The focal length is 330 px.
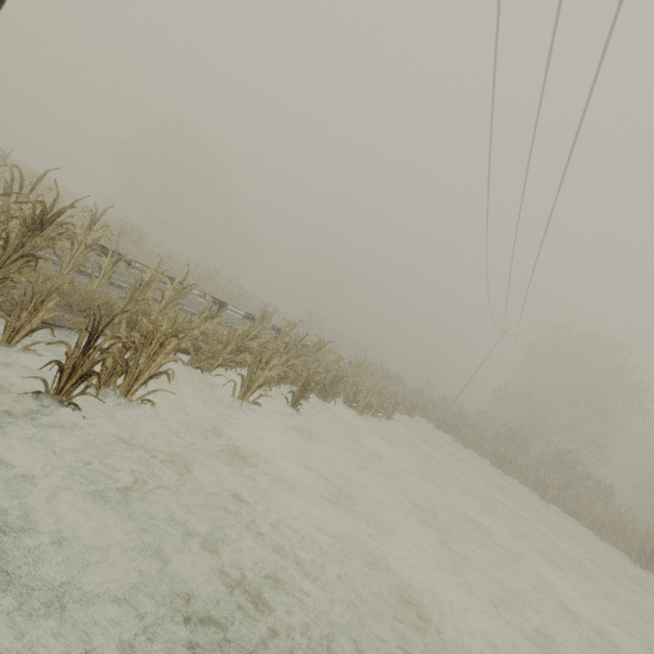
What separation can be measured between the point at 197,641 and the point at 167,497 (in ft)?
5.40

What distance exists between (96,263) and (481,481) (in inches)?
748

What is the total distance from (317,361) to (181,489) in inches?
334

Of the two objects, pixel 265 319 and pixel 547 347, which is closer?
pixel 265 319

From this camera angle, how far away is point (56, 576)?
2490 millimetres

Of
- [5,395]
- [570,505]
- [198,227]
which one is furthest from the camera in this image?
[198,227]

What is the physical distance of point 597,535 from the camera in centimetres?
1731

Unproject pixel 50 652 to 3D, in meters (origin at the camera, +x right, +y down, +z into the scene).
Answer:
(-1.76, 2.07, 2.08)

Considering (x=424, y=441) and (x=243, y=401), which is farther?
(x=424, y=441)

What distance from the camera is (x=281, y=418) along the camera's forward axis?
9180 millimetres

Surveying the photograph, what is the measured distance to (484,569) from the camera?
7074 mm

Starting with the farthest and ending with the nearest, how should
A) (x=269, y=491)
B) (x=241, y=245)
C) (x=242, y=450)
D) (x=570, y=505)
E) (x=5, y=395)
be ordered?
(x=241, y=245) → (x=570, y=505) → (x=242, y=450) → (x=269, y=491) → (x=5, y=395)

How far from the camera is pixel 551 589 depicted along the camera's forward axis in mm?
8117

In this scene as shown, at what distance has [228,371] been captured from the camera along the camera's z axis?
359 inches

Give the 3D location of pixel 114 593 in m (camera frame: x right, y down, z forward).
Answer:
(-1.69, 2.13, 2.61)

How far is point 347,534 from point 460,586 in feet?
7.87

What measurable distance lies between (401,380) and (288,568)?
85.0 ft

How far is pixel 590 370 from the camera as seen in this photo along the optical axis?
34031mm

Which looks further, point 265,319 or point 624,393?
point 624,393
